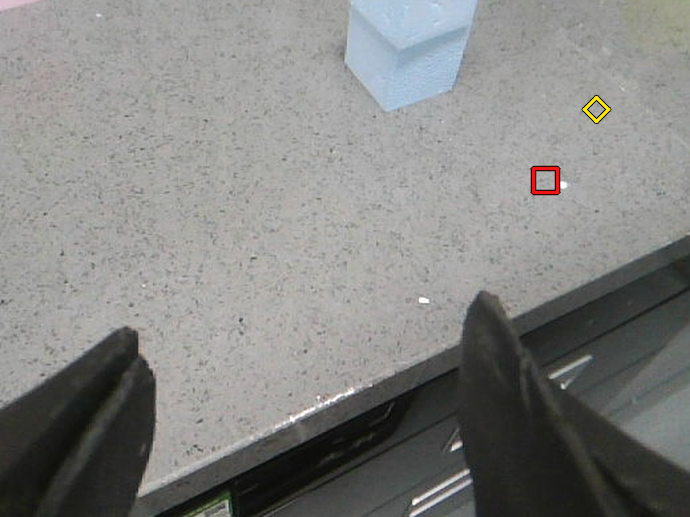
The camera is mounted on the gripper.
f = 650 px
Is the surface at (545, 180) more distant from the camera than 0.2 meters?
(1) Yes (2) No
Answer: (1) Yes
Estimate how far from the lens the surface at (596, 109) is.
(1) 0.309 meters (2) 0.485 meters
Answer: (2) 0.485 meters
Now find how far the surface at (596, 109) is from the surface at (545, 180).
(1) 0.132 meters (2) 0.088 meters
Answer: (2) 0.088 meters
